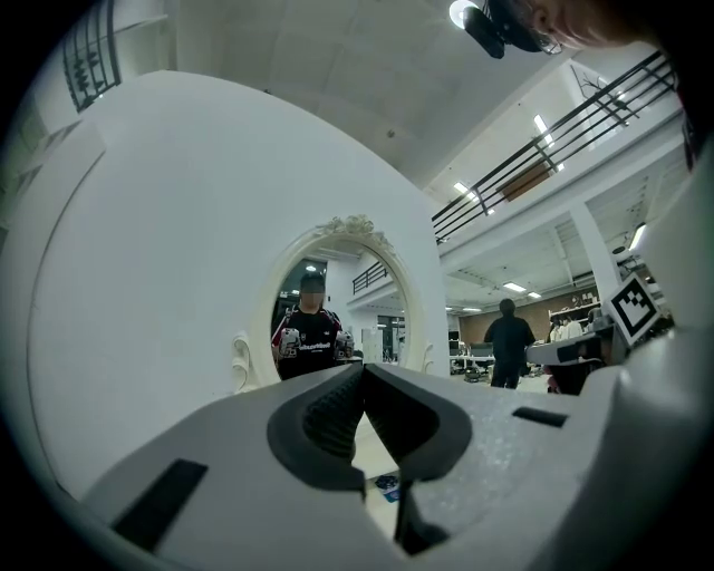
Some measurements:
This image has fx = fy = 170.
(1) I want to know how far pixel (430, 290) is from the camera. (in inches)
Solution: About 27.4 inches from the camera.
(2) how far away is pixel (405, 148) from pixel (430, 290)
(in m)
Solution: Around 4.469 meters.
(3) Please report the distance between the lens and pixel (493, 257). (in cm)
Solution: Depth: 245.6 centimeters.
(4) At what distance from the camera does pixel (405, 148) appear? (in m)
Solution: About 3.482 meters.
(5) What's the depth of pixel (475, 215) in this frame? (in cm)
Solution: Around 240.1 centimeters.
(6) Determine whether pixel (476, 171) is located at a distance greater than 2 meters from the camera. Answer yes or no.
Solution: Yes
